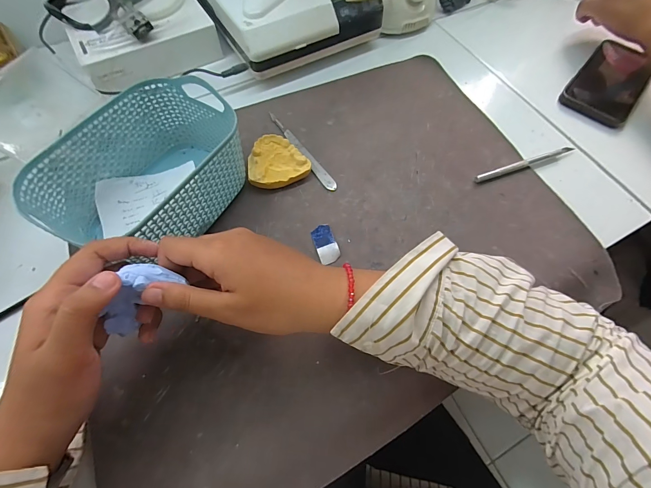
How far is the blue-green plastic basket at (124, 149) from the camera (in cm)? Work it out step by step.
Edges: (14, 180), (245, 180)
Real span across the line of sight ≈ 21.5 cm
Span in the image = 245 - 14 = 231 px
Focal length ≈ 310 px
Depth = focal length × real span / span in the image = 310 × 21.5 / 231 = 28.9 cm
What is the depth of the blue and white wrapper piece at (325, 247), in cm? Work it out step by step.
Edges: (318, 225), (333, 263)
Real span across the line of sight ≈ 4.0 cm
Span in the image = √((333 - 318)² + (263 - 225)²) = 41 px
Depth = focal length × real span / span in the image = 310 × 4.0 / 41 = 30.2 cm
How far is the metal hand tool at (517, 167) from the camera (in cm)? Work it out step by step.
Edges: (473, 181), (574, 148)
Real span across the line of sight ≈ 12.1 cm
Span in the image = √((574 - 473)² + (181 - 148)²) = 106 px
Depth = focal length × real span / span in the image = 310 × 12.1 / 106 = 35.4 cm
